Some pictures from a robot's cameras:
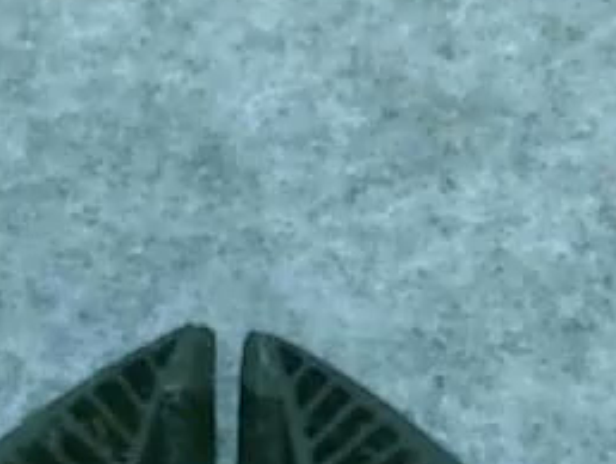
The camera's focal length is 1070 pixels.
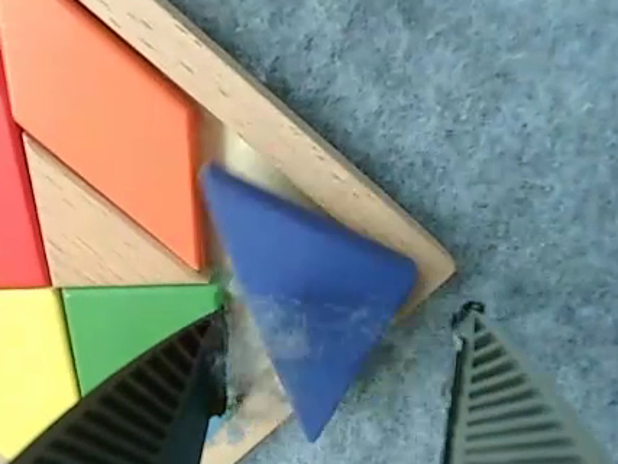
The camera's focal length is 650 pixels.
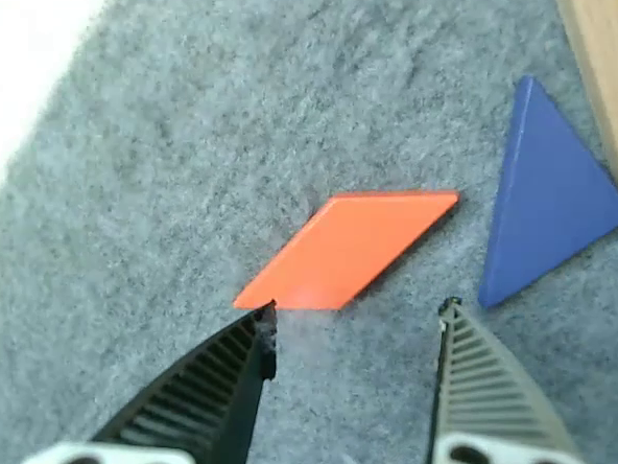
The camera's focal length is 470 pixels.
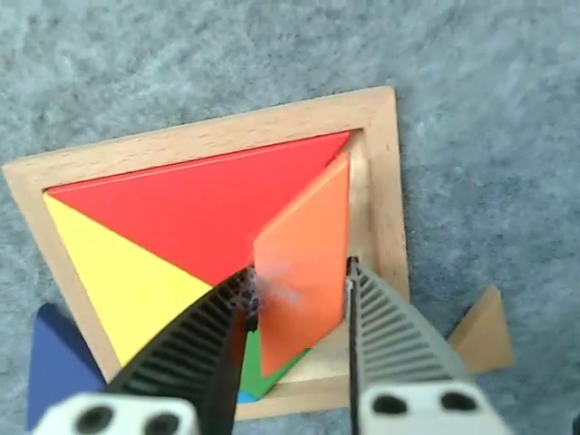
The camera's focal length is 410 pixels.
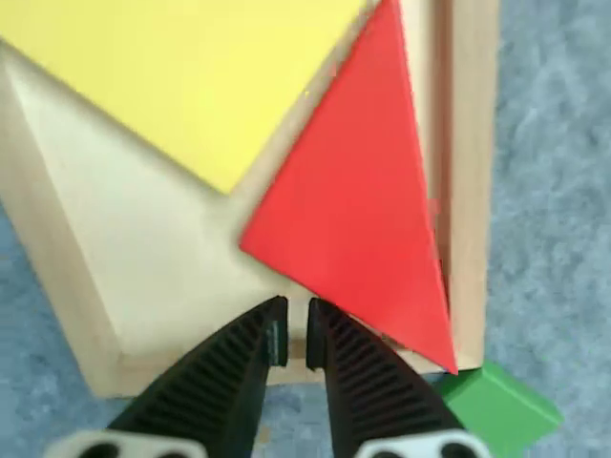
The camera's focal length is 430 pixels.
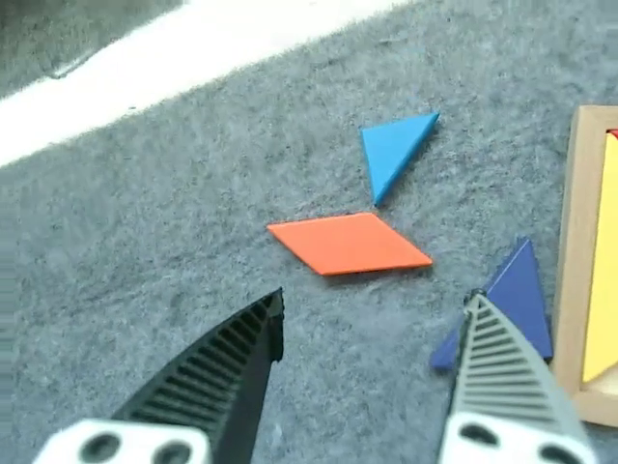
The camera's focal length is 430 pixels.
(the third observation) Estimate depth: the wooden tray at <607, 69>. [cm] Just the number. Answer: 11.8
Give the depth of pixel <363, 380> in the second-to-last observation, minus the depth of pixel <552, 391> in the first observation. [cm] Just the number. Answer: -4.9
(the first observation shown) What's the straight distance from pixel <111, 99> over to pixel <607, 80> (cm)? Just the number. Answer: 6.6
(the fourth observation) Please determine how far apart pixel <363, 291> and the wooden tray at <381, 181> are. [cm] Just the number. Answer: 4.0
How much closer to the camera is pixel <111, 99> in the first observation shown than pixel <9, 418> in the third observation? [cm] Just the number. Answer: 6.1
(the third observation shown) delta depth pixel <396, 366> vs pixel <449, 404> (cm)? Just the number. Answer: 7.6
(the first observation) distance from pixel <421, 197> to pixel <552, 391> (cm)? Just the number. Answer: 3.0
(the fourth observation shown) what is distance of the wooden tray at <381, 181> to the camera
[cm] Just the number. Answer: 13.3
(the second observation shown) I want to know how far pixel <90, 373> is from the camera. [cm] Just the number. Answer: 14.6
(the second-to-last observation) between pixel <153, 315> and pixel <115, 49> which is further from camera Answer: pixel <153, 315>
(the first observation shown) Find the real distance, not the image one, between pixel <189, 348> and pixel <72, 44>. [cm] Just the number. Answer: 4.2
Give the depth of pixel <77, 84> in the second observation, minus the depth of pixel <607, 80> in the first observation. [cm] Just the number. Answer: -2.2
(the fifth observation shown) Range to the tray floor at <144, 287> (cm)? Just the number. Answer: 12.6
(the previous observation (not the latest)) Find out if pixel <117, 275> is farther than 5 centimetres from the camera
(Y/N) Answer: Y
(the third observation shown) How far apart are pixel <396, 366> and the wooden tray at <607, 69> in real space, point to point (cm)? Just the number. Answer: 10.6
